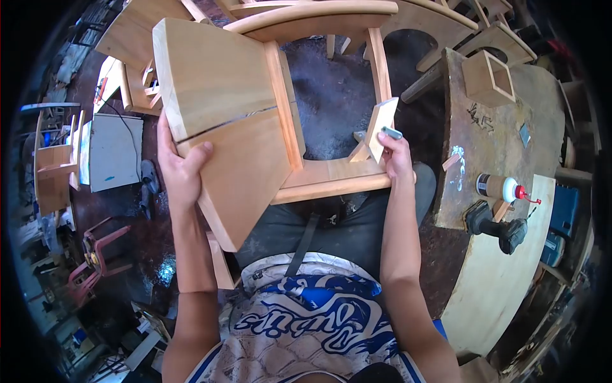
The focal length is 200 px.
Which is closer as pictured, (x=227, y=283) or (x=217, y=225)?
(x=217, y=225)

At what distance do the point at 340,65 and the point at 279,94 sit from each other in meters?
0.664

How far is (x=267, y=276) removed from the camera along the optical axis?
451 mm

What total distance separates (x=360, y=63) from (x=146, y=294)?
281.3cm

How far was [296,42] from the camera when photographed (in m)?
0.875

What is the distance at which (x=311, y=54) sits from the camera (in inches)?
34.94

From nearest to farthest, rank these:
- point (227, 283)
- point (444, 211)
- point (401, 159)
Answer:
point (401, 159) < point (444, 211) < point (227, 283)

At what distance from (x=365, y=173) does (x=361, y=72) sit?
767mm

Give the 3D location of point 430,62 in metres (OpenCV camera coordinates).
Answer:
(0.619, -0.701, 0.654)

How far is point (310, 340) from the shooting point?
0.762 ft

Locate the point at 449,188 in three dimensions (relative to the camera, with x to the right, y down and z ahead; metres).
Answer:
(0.415, -0.036, 0.467)

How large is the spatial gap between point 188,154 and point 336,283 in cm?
37.5

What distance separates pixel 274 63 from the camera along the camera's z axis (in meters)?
0.425

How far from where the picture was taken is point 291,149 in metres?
0.552

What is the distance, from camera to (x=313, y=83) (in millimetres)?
916

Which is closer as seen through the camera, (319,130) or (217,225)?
(217,225)

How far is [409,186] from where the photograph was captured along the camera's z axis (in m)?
0.382

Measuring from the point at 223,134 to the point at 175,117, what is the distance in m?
0.090

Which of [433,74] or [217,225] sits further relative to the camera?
[433,74]

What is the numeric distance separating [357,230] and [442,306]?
1471 mm

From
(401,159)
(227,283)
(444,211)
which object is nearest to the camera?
(401,159)

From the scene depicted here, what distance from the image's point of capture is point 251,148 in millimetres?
370

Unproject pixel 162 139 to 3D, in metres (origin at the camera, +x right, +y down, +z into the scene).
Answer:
(-0.192, -0.080, 0.196)
